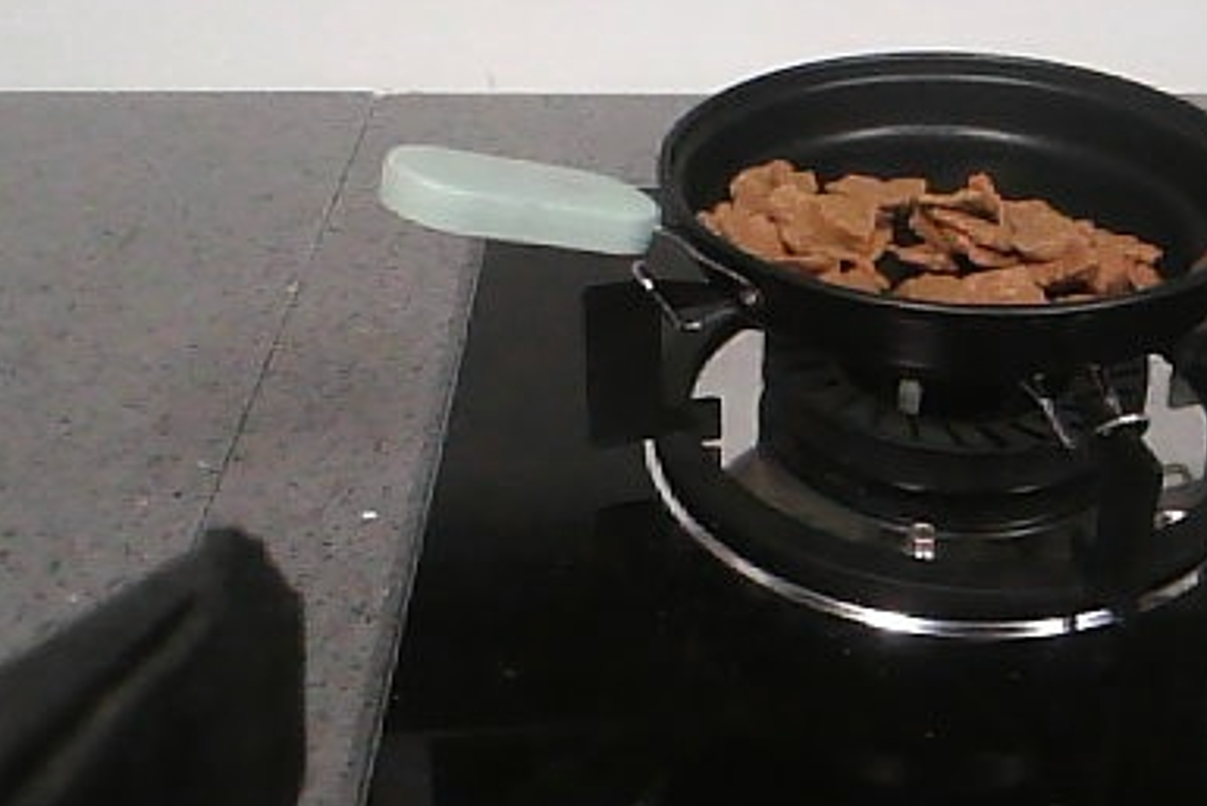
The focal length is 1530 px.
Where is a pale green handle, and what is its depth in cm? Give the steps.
Position in the image: (446, 189)
Opposite edges: (384, 180), (657, 223)
Size in pixels = √((657 - 384)² + (223 - 180)²) = 276 px
Real size ≈ 6.2 cm
Distance from the camera = focal length · real size / size in pixels = 1530 · 6.2 / 276 = 34.4 cm
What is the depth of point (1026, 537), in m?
0.395
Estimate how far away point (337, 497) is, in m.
0.431
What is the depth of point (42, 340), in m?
0.496
